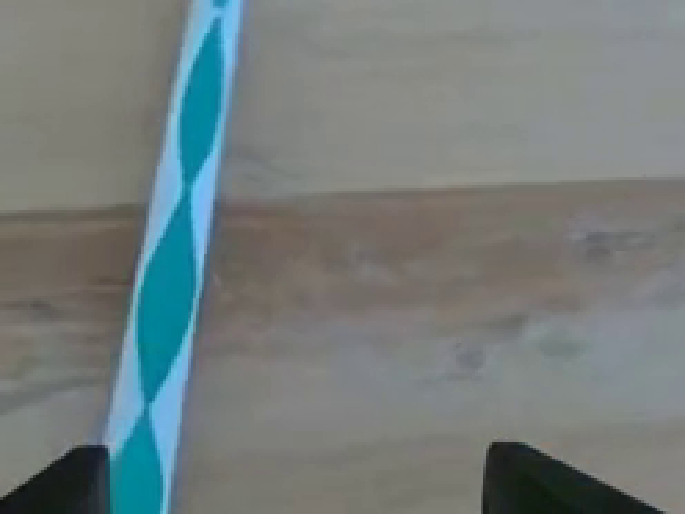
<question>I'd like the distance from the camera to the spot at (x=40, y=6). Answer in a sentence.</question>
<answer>The distance from the camera to the spot at (x=40, y=6) is 12.7 cm.</answer>
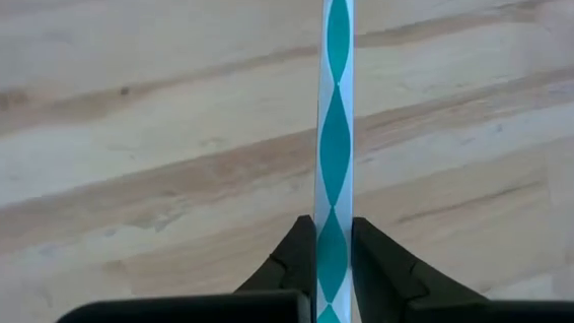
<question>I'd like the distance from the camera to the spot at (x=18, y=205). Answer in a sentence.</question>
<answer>The distance from the camera to the spot at (x=18, y=205) is 19.3 cm.</answer>
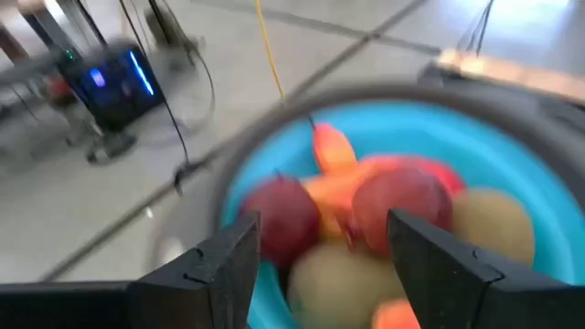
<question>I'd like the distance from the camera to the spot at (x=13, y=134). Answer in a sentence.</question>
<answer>The distance from the camera to the spot at (x=13, y=134) is 234.7 cm.</answer>
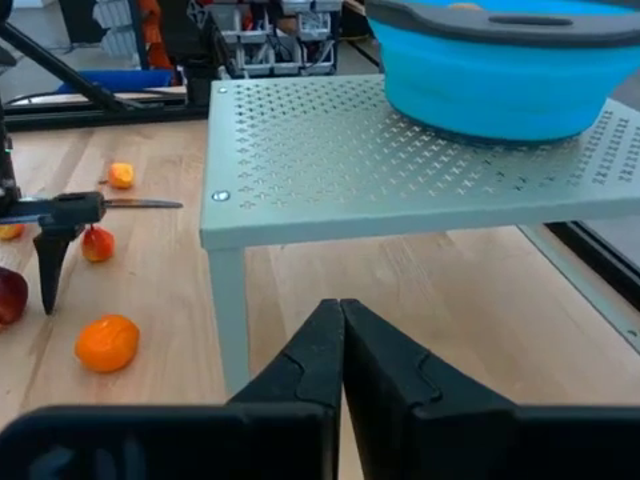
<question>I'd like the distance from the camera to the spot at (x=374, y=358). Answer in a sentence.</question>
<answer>The distance from the camera to the spot at (x=374, y=358) is 7.3 cm.</answer>
